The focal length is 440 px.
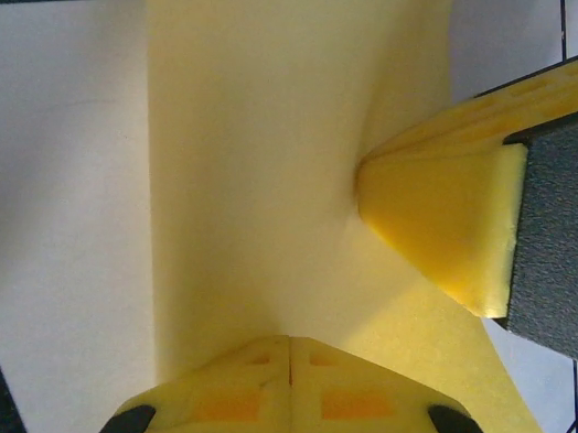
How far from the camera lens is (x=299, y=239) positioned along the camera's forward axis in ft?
0.308

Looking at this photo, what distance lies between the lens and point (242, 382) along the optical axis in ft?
0.239

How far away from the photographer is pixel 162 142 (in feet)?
0.241

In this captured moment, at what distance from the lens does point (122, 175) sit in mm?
71

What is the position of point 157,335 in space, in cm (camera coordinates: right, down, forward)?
(-2.4, 2.1, 7.8)

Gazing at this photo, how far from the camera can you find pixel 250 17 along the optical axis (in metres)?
0.079

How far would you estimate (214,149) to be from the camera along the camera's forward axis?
79 mm

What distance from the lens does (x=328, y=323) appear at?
0.338 ft

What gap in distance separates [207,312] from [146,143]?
0.033m

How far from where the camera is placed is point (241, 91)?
8.0 cm

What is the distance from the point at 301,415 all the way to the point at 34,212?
0.049 metres

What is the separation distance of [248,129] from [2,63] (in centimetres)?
4.0

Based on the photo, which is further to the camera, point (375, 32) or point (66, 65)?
point (375, 32)

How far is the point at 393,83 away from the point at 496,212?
47 millimetres

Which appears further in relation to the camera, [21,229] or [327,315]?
[327,315]

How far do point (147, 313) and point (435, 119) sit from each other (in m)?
0.078

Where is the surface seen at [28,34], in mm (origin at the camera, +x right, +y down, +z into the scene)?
(-37, -26, 60)

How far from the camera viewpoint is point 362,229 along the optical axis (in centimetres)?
10.6

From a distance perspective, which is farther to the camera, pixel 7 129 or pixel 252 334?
pixel 252 334

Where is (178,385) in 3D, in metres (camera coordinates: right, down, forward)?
(-0.018, 0.027, 0.071)

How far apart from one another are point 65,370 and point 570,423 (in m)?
0.232
